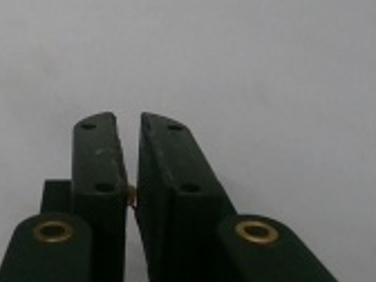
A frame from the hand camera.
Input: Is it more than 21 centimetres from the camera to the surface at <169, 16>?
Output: no
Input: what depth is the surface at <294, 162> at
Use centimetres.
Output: 14.6
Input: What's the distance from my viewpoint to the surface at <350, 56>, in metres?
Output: 0.167
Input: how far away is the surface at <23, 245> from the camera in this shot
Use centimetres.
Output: 6.6
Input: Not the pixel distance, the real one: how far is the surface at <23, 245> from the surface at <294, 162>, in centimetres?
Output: 9.6
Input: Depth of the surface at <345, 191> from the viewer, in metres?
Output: 0.144
